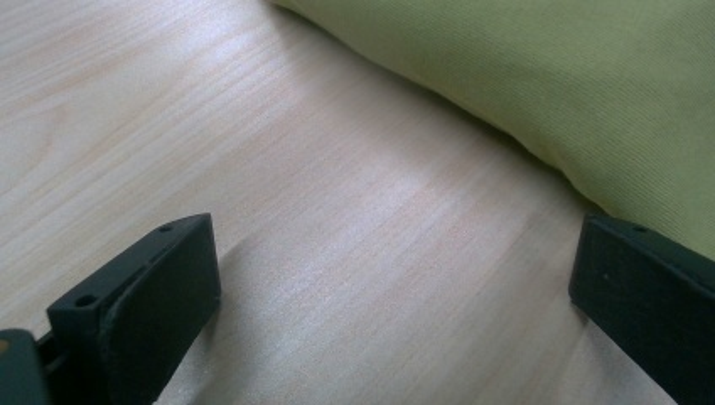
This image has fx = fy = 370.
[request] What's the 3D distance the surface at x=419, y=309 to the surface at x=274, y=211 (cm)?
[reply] 4.9
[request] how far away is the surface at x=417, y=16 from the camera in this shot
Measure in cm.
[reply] 10.4
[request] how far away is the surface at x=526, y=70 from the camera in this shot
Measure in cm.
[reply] 9.7
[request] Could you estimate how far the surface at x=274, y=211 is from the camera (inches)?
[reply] 4.2
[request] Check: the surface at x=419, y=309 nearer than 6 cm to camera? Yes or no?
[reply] No.
